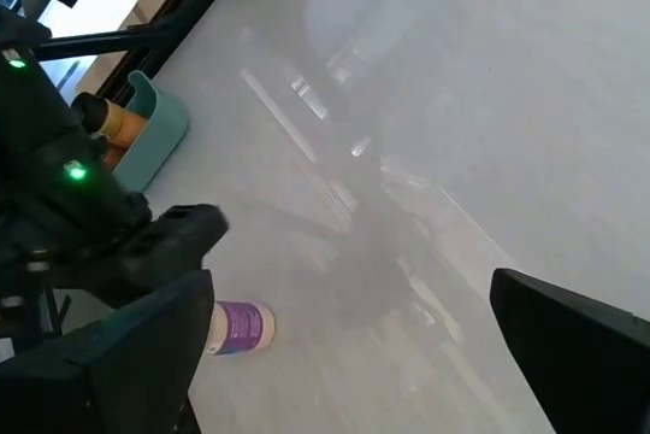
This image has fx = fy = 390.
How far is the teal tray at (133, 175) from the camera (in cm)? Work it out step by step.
True size ≈ 13.4 cm
Edges: (145, 187), (160, 90)
Size in the image = sqrt((160 - 145)^2 + (187 - 90)^2) = 98 px
Distance = focal length * true size / size in the image = 390 * 13.4 / 98 = 53.3 cm
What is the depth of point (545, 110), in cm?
30.4
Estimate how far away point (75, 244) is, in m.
0.213
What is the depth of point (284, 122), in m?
0.440
